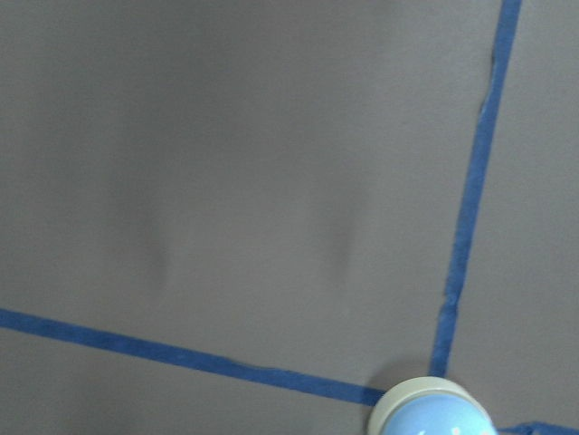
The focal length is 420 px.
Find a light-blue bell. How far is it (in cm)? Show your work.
Location: (429, 405)
Edges: (375, 406), (481, 406)
Span in the image = 481 - 375 = 106 px
True span ≈ 5.3 cm
Depth = focal length · true span / span in the image = 420 · 5.3 / 106 = 21.0 cm
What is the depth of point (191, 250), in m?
0.218
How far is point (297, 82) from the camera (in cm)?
21.7
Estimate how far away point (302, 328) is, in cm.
22.2
